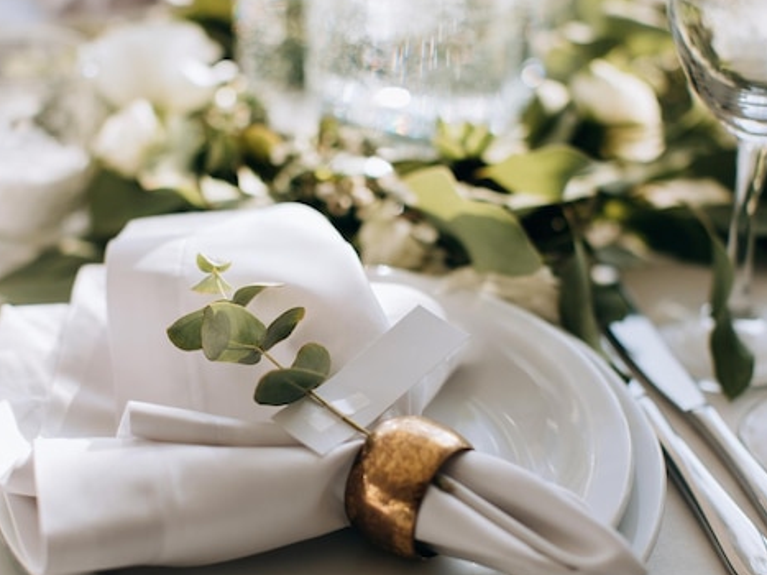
(1) Guess how far the surface at [211, 132] is from the lens. Give it in m.
Solution: 0.906
(2) Is the camera more than 2 m away from the silver cutlery @ [715, 503]?
Solution: No
(3) Let me know whether the eucalyptus sprig is farther from the camera than 0.38 m.
Solution: Yes
